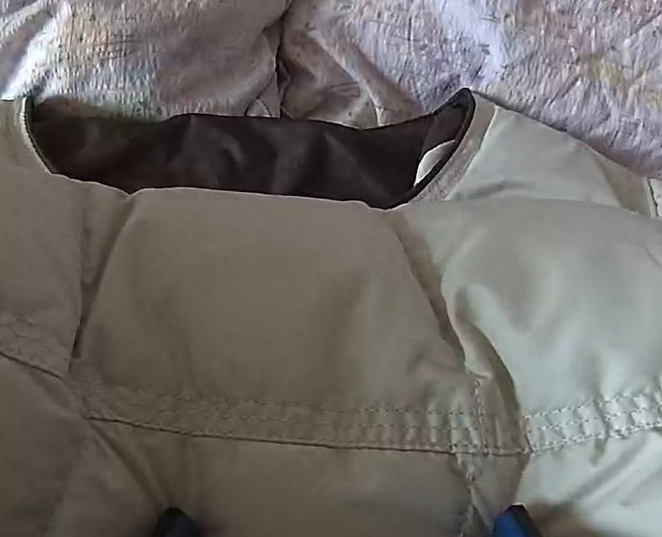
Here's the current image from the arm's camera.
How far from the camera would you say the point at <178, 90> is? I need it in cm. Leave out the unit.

22.9

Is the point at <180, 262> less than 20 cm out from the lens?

Yes

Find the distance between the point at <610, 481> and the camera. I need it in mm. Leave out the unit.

101

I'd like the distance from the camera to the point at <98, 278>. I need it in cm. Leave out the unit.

12.0

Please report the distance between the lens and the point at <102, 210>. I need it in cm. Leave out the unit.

13.5

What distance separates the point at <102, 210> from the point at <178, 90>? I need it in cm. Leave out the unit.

11.4

